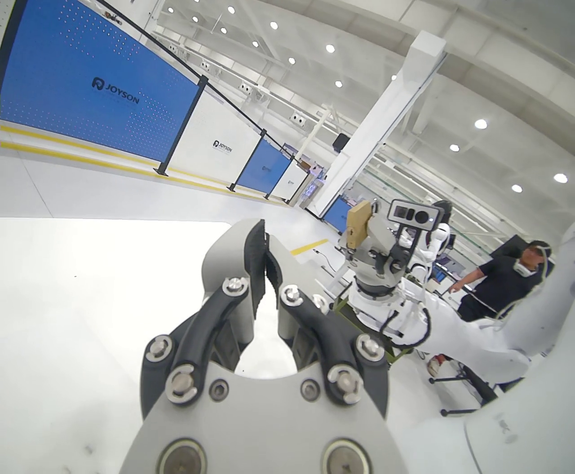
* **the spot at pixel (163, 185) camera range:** 2.24 metres
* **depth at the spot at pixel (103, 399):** 0.24 metres
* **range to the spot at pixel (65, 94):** 1.43 metres
